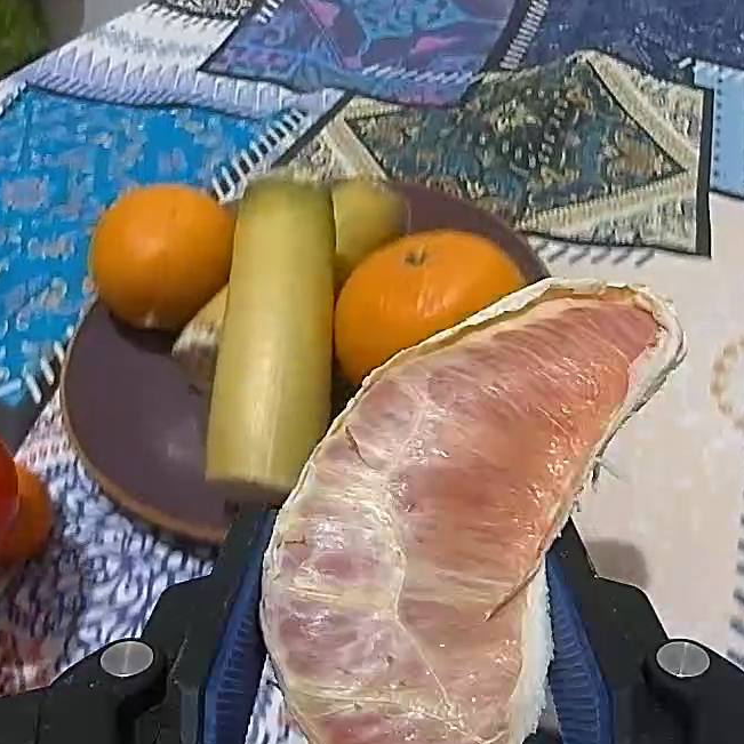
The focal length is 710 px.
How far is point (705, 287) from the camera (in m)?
0.29
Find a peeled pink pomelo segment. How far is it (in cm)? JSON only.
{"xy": [452, 526], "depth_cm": 9.4}
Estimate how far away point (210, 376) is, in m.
0.25
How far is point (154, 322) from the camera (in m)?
0.27
